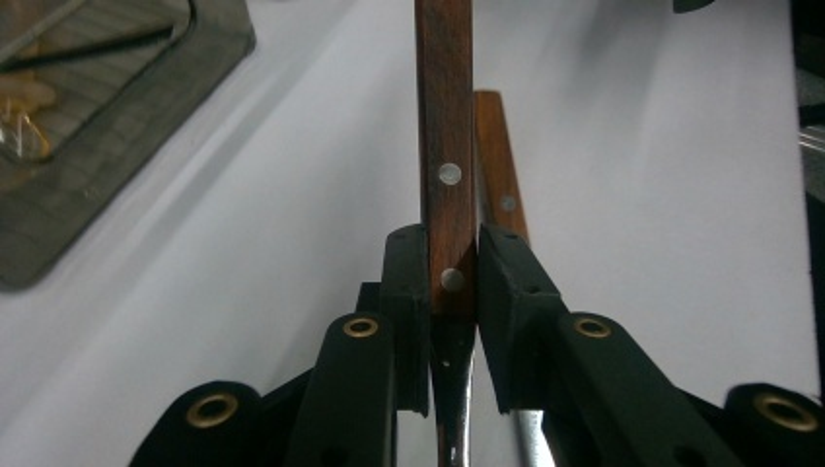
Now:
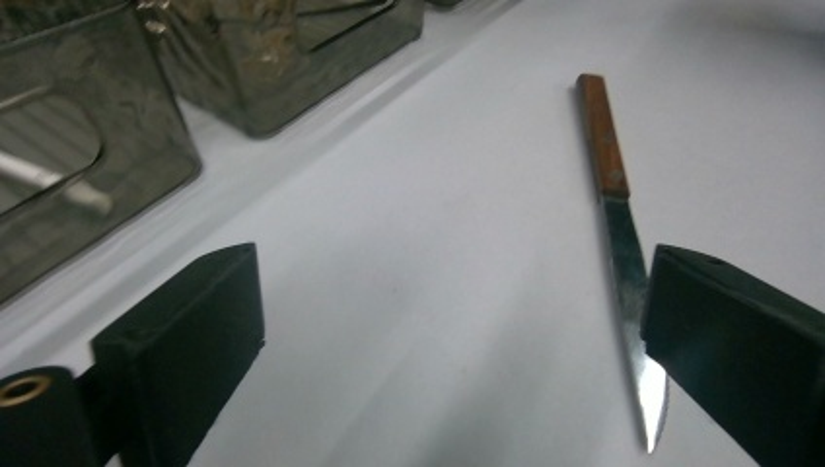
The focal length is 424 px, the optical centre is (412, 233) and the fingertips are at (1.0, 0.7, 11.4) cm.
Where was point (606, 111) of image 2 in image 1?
[505, 155]
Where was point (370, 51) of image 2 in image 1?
[175, 99]
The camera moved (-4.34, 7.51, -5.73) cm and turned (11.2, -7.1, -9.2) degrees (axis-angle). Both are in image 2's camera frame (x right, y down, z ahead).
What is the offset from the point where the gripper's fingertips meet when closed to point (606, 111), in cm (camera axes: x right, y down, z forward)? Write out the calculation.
Same point in image 1: (505, 155)
Lens distortion: small
With the camera's turn undone = (505, 155) rotated by (-11.2, 7.1, 9.2) degrees = (565, 258)
Parallax in y = 258 - 111 = 147 px
Pixels from centre = 258 - 233 = 25 px
Depth = (focal length × move down - pixels from centre × move ahead) / parallax = (424 × 7.51 - 25 × (-5.73)) / 147 = (3184.24 - (-143.25)) / 147 = 3327.49 / 147 = 22.6 cm
Right of the camera = (x - centre x) × depth / focal length = (606 - 412) × 22.6 / 424 = 10.3 cm
Down from the camera = (y - centre y) × depth / focal length = (111 - 233) × 22.6 / 424 = -6.5 cm
Offset = (right, down, depth) - fingertips = (10.3, -6.5, 22.6) - (1.0, 0.7, 11.4) = (9.3, -7.2, 11.2) cm
Between the fingers? no
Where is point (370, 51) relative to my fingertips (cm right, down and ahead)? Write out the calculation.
Same point in image 1: (175, 99)
Lens distortion: small
With the camera's turn undone = (175, 99) rotated by (-11.2, 7.1, 9.2) degrees = (264, 162)
Parallax in y = 162 - 51 = 111 px
Pixels from centre = 162 - 233 = -71 px
Depth = (focal length × move down - pixels from centre × move ahead) / parallax = (424 × 7.51 - (-71) × (-5.73)) / 111 = (3184.24 - 406.83) / 111 = 2777.41 / 111 = 25.0 cm
Right of the camera = (x - centre x) × depth / focal length = (370 - 412) × 25.0 / 424 = -2.5 cm
Down from the camera = (y - centre y) × depth / focal length = (51 - 233) × 25.0 / 424 = -10.7 cm
Offset = (right, down, depth) - fingertips = (-2.5, -10.7, 25.0) - (1.0, 0.7, 11.4) = (-3.5, -11.4, 13.6) cm
Between the fingers? no
